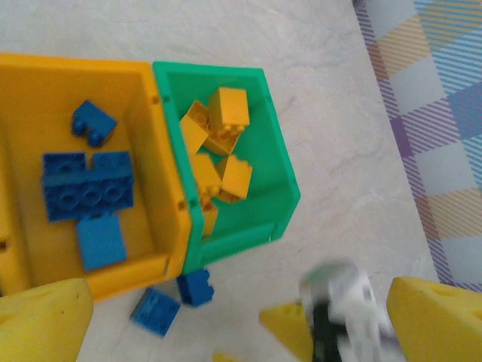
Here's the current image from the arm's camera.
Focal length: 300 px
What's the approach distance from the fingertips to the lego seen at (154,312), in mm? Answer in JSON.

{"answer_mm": 114}

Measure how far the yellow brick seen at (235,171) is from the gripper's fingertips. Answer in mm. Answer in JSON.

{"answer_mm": 228}

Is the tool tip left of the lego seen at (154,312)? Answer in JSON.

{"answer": false}

